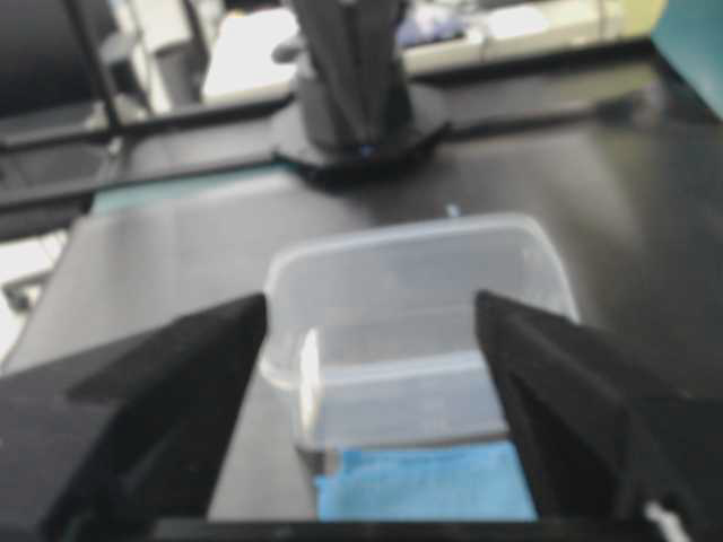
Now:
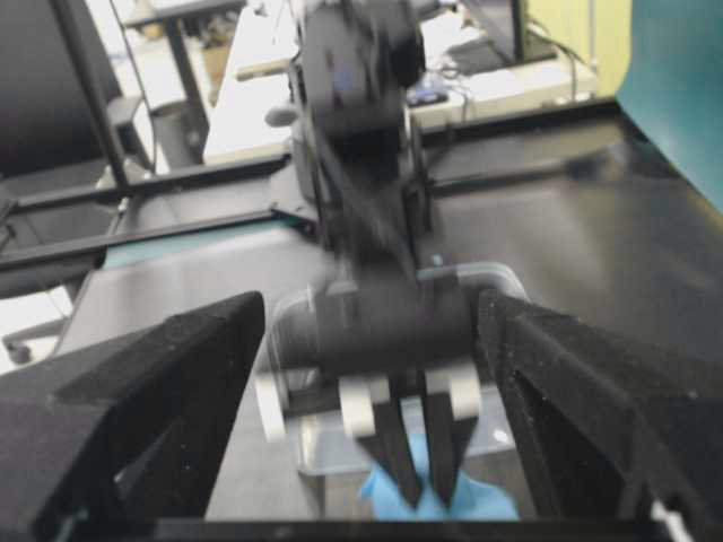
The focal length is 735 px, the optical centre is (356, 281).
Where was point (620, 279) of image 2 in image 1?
[655, 234]
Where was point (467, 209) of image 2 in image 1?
[486, 154]
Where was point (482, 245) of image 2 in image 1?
[503, 194]
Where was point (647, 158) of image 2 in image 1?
[684, 102]
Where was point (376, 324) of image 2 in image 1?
moved
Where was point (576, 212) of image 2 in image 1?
[606, 160]
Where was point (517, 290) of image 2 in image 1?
[540, 244]
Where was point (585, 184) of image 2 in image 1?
[617, 129]
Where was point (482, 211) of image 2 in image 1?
[503, 157]
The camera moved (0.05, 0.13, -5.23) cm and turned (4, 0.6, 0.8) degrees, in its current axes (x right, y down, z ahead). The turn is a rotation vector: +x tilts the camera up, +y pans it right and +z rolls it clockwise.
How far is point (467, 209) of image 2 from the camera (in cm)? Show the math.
Same point in image 1: (486, 154)
Lens distortion: small
With the camera's turn undone = (486, 154) rotated by (-4, -0.6, -0.8) degrees = (475, 205)
Disparity in x = 475 - 467 = 8 px, too small to triangulate
Depth ~ 71.9 cm
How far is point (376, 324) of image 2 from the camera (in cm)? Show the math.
Same point in image 1: it moved, so can't triangulate
Depth ~ 31.5 cm
